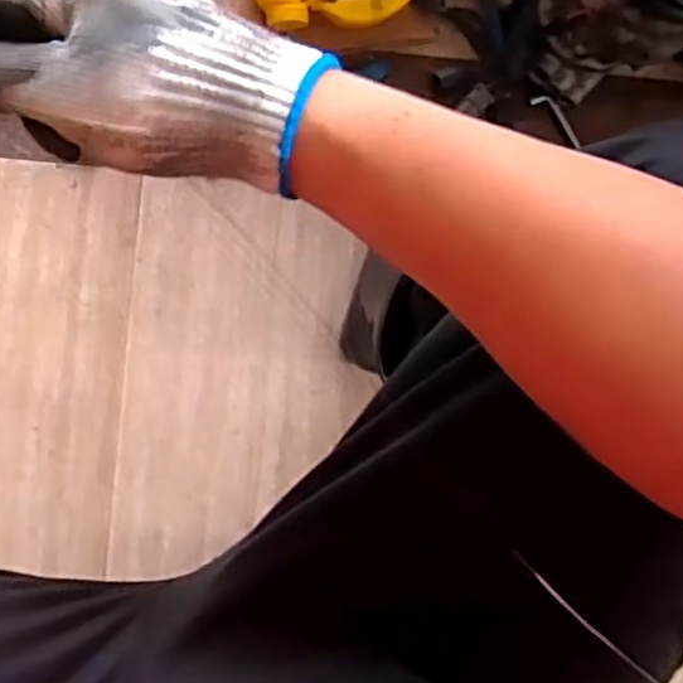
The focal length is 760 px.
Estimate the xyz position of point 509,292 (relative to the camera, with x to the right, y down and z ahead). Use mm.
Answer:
(52, -18, 266)

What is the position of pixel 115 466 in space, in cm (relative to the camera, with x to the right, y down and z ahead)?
(-23.2, 12.4, 77.3)

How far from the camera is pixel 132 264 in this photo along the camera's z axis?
75.9cm

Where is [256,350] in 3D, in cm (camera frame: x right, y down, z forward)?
(-9.4, 0.6, 80.8)

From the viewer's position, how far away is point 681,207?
265 millimetres

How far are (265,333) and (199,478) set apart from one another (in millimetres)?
162

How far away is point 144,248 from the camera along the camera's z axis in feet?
2.50

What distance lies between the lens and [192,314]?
0.78 m

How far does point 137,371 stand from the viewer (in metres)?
0.77

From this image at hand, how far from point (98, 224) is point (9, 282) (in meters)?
0.11

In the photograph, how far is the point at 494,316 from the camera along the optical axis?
0.28m

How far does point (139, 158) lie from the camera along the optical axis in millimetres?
243

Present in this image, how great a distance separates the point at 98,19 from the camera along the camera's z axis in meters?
0.23

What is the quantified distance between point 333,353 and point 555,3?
41.1 centimetres

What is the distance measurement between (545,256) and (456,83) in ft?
1.93

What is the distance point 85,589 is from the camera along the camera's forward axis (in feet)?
1.44

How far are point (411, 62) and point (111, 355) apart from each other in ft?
1.41

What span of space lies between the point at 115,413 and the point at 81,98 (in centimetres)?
57.5
